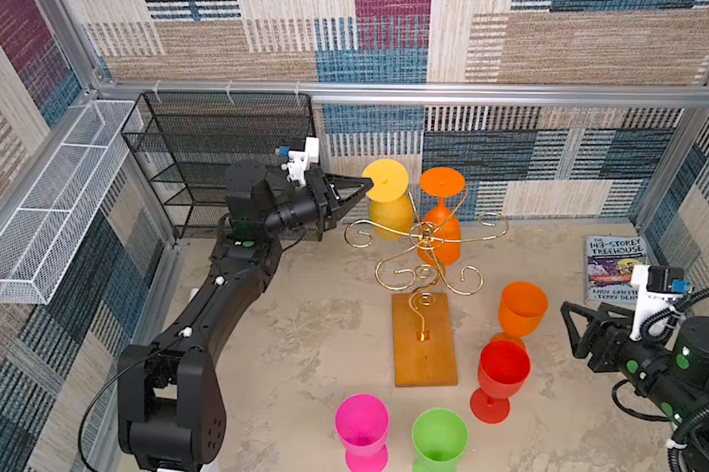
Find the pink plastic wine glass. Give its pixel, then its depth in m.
(362, 420), 0.811 m
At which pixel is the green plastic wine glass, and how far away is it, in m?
(441, 437), 0.811 m
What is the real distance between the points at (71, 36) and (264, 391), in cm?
72.2
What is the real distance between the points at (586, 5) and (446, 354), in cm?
68.8
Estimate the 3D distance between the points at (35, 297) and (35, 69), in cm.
41.5
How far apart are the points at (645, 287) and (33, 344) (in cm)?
90.6
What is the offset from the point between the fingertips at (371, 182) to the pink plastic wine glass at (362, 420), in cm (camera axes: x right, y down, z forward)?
-1.5, 38.7, 2.9
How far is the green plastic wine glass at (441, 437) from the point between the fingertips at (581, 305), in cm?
31.5
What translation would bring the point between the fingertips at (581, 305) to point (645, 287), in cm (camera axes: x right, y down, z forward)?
3.4, -2.9, -10.6
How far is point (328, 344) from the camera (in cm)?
102.4
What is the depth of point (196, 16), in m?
0.87
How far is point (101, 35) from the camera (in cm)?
88.8
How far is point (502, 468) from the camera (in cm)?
85.6
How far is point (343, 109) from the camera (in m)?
1.03
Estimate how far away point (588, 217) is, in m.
1.28
